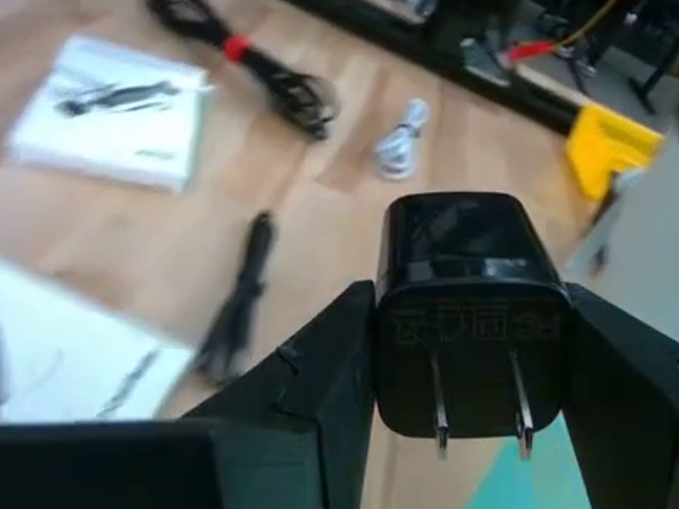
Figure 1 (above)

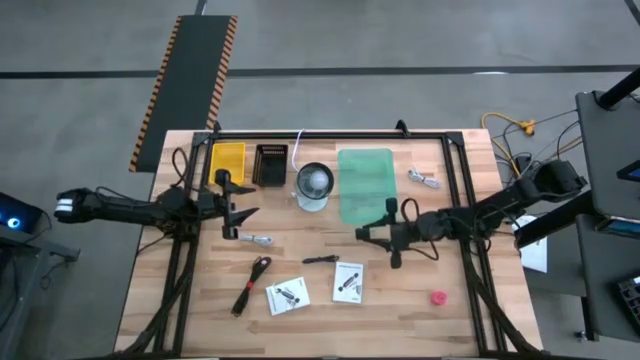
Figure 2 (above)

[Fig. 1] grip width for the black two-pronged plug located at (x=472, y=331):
3.1cm.
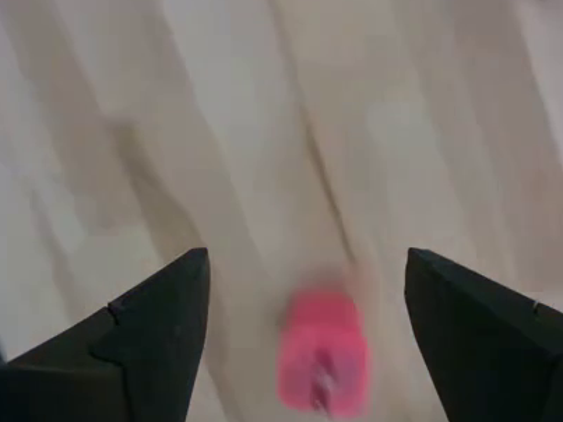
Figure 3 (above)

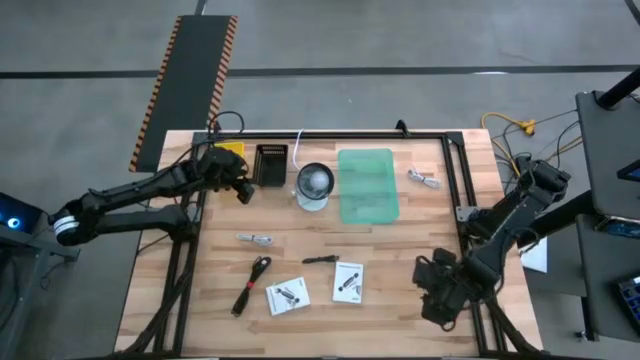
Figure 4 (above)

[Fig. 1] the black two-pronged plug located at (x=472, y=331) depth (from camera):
8.7cm.
